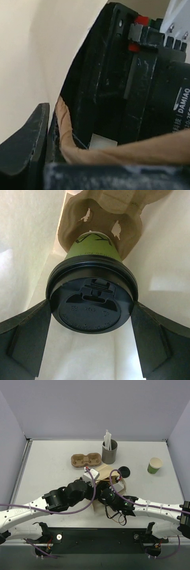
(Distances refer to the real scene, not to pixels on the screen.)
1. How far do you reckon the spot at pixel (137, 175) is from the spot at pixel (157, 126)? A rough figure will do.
about 5 inches
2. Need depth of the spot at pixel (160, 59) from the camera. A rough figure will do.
about 6 inches
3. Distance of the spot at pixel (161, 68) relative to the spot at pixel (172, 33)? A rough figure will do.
about 1 inch
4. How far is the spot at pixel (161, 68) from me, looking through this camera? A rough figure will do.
about 6 inches
